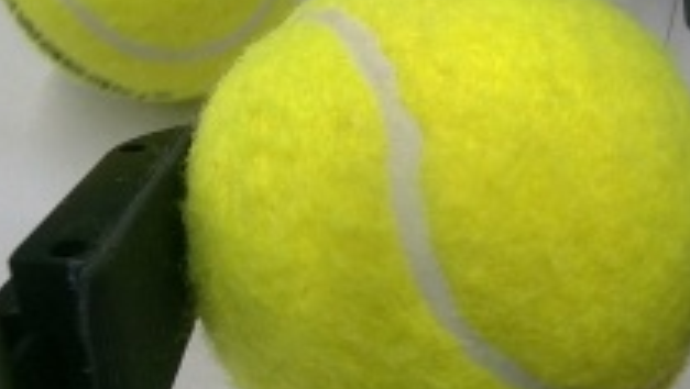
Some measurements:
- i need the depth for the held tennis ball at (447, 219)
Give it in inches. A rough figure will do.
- That's 2 inches.
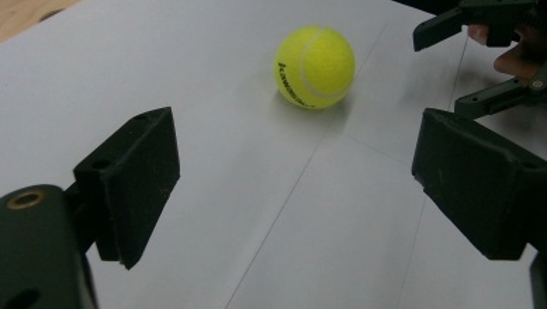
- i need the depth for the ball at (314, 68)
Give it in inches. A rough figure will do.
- That's 9 inches.
